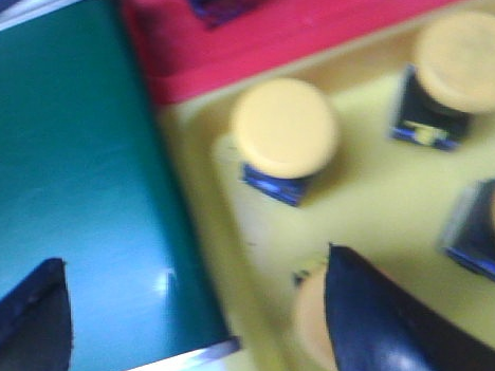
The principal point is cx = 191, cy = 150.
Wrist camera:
Measured from the gripper fingertips, where does the yellow button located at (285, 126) sit? Use meters and the camera axes x right, y down, z forward, and give x, y, z.
=> (0.032, -0.041, 0.075)
